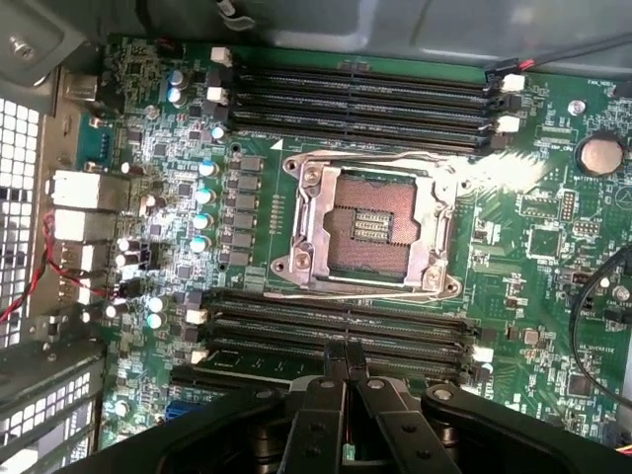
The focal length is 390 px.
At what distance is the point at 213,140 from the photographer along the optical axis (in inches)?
8.45

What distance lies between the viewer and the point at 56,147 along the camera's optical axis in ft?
0.633

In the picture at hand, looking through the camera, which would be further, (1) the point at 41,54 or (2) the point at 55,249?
(2) the point at 55,249

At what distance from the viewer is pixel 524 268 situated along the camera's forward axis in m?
0.205

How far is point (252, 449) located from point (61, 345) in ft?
0.541

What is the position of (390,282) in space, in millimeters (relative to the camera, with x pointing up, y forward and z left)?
(-22, 207, -40)

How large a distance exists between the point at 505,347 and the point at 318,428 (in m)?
0.160

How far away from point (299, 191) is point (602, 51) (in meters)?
0.157

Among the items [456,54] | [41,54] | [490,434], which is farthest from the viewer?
[456,54]

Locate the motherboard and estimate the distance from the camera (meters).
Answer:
(553, 247), 0.203 meters

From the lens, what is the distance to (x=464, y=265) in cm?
20.7

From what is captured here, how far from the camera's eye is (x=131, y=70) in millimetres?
218

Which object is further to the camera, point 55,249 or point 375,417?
point 55,249

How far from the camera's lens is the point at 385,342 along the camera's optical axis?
0.688 ft

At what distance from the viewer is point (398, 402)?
9.9 cm

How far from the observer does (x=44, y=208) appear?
0.189 m

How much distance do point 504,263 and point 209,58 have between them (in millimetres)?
195

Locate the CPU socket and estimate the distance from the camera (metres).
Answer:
[371,230], 0.210 metres

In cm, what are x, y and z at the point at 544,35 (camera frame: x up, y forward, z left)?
(9.2, 17.0, -10.2)
